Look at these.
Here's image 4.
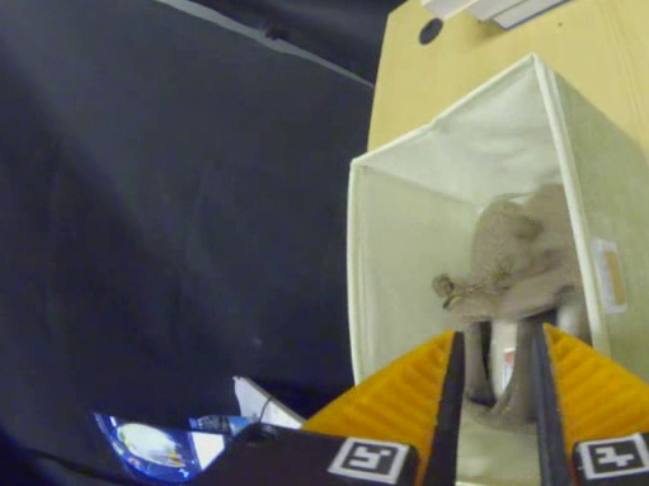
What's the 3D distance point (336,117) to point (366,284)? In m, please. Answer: I'd say 0.804 metres.
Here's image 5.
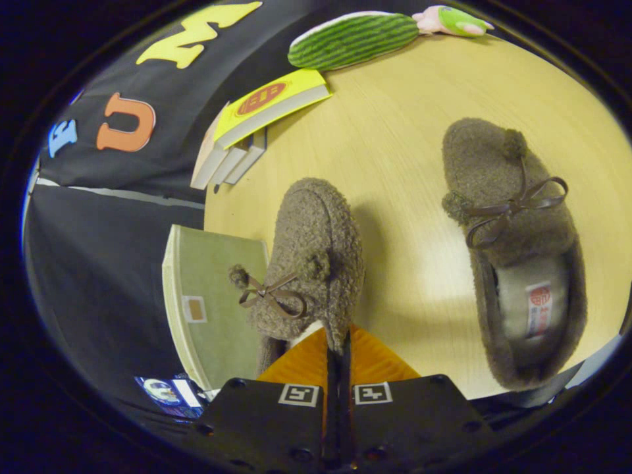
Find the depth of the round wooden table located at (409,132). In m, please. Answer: 0.219 metres.
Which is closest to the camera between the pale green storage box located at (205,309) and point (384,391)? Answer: That would be point (384,391).
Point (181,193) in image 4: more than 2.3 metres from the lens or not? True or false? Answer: false
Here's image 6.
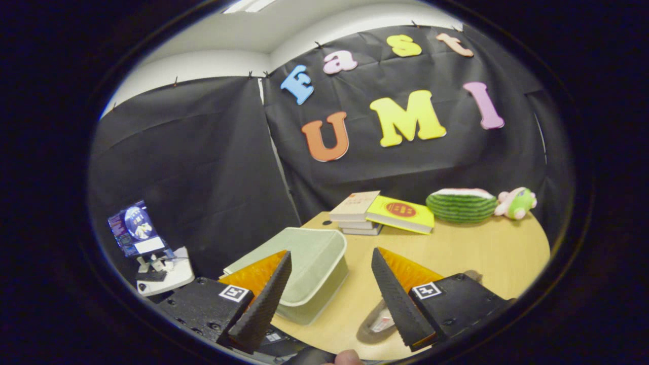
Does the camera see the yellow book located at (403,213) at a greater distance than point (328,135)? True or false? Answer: false
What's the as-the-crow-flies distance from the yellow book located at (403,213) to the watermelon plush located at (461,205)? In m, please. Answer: My estimate is 0.239 metres.
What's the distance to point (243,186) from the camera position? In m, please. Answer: Somewhere near 1.046 metres.
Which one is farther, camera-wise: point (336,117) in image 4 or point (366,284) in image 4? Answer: It's point (336,117) in image 4.
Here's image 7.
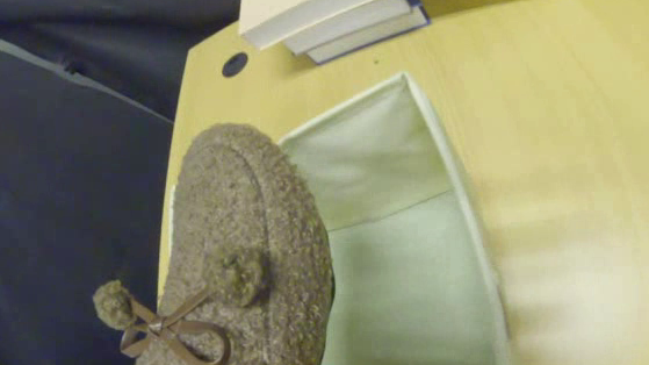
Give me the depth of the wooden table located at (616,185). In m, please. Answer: The depth is 0.267 metres.
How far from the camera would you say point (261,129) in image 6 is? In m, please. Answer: 1.143 metres.
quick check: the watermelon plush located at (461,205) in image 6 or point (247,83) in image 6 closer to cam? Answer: The watermelon plush located at (461,205) in image 6, it seems.
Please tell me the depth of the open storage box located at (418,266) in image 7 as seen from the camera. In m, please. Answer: 0.334 metres, roughly.
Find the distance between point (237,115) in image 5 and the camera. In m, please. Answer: 0.395 metres or so.
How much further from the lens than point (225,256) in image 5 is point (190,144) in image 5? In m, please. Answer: About 0.391 metres further away.
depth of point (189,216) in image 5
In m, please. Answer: About 1.007 metres.
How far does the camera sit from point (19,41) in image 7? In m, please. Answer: 0.639 metres, roughly.
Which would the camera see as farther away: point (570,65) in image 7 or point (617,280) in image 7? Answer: The more distant is point (570,65) in image 7.
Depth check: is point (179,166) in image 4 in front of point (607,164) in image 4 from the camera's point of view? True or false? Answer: false
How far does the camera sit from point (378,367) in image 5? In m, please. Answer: Roughly 0.084 metres from the viewpoint.
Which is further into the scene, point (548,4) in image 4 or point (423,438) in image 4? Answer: That's point (548,4) in image 4.
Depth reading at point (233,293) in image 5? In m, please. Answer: Looks like 0.286 metres.
